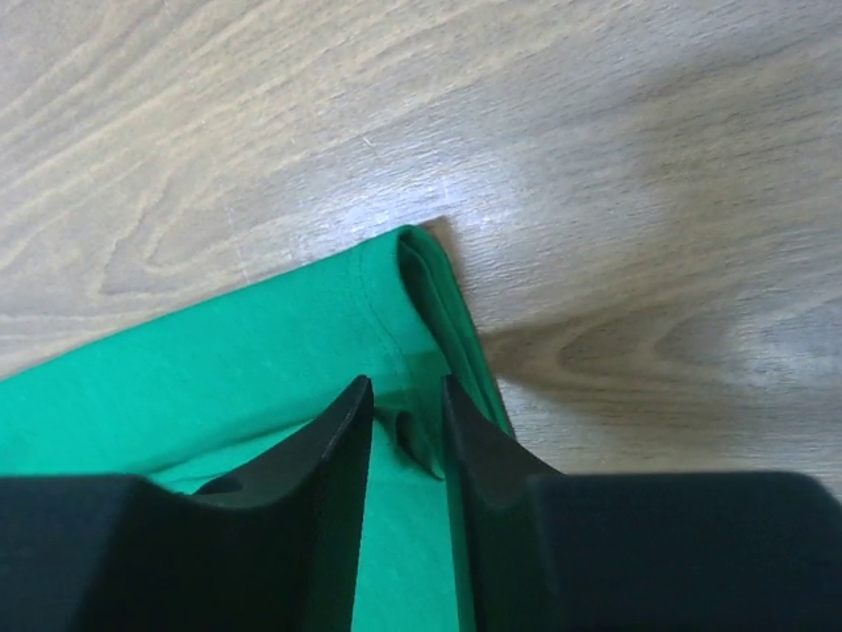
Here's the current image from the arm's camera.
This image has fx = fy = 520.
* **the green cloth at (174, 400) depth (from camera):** 22.6 cm.
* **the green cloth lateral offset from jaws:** Left by 10.4 cm.
